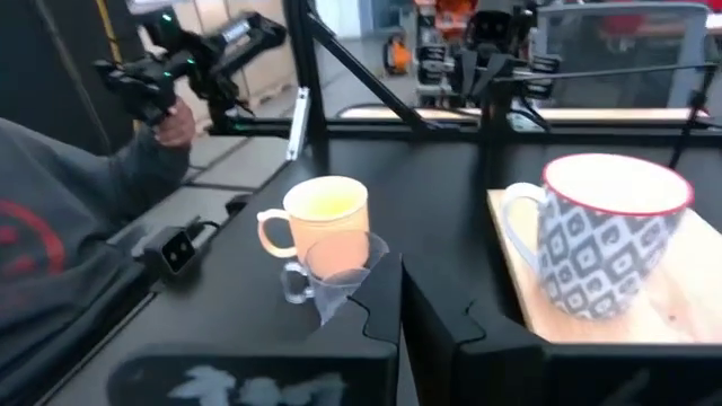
From where this photo was taken, how far away is point (280, 327)? Measure in cm.
~35.6 centimetres.

Please tell me whether point (463, 369) or point (40, 121) is farther from the camera.
Point (40, 121).

Depth of point (261, 333) from the viewer? Measure in cm.
~35.2 centimetres.

